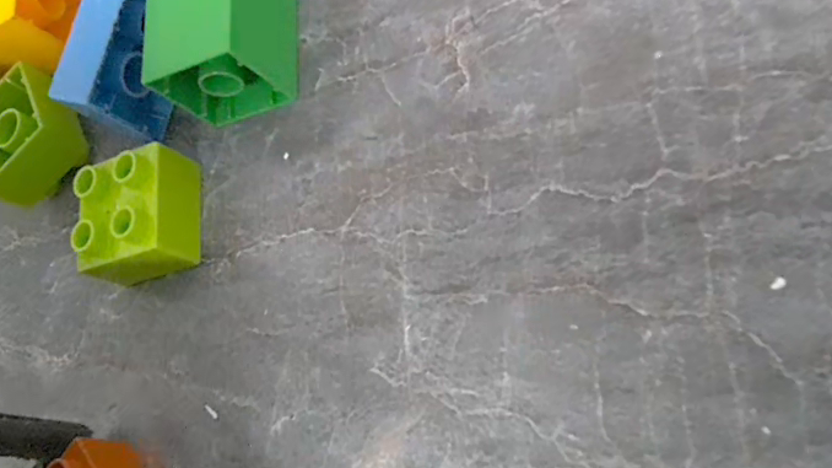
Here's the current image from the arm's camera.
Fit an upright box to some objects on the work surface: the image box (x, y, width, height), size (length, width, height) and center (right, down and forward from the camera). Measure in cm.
- green toy block: [70, 144, 131, 142], [3.3, 3.2, 2.4], [-8.3, -0.3, 24.8] cm

